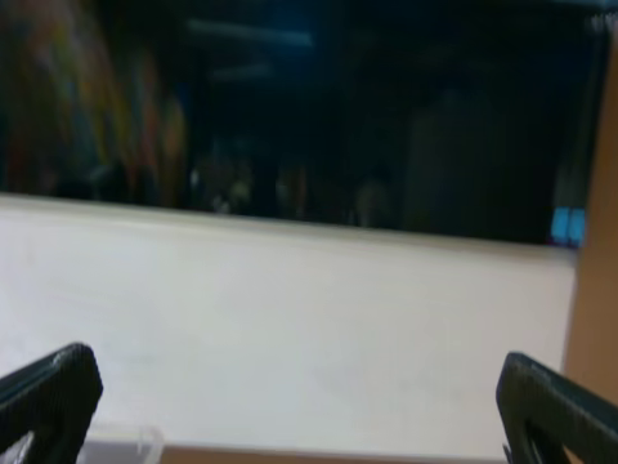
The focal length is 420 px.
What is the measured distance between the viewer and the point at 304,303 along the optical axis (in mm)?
684

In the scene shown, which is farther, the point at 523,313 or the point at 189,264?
the point at 523,313

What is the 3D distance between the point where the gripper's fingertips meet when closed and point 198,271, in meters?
0.590

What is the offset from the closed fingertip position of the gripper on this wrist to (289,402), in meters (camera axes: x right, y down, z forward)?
(-0.030, 0.250, 0.602)

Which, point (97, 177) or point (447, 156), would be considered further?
point (447, 156)

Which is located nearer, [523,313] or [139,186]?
[139,186]

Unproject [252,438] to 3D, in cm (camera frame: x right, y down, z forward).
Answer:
(-9.4, 34.6, 69.6)

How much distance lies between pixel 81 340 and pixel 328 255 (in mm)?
416

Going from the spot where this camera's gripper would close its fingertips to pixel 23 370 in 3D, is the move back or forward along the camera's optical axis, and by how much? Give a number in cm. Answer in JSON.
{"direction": "back", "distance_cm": 1.8}

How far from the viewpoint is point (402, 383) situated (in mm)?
715

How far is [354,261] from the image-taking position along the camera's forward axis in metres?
0.687

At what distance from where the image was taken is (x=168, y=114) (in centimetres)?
63.9

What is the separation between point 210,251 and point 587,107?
66.2 centimetres

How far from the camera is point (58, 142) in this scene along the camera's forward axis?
0.627 meters

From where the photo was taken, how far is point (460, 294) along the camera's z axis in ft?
2.339

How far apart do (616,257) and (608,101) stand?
24.9 cm

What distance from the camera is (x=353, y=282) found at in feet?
2.263

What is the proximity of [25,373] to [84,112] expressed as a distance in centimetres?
65.9

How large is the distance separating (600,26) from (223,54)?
0.611m

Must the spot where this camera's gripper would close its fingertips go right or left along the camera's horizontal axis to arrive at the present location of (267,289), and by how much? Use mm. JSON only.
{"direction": "left", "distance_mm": 64}

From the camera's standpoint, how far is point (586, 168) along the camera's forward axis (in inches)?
28.11

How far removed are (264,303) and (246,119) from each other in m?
0.295

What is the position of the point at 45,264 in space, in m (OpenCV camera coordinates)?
(-0.408, 0.051, 0.628)

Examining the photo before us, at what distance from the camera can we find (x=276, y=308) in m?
0.679

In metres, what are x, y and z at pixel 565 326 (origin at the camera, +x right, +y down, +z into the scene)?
(0.444, 0.164, 0.737)

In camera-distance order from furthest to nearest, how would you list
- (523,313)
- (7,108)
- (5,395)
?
(523,313)
(7,108)
(5,395)

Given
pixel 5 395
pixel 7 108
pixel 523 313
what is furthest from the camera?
pixel 523 313
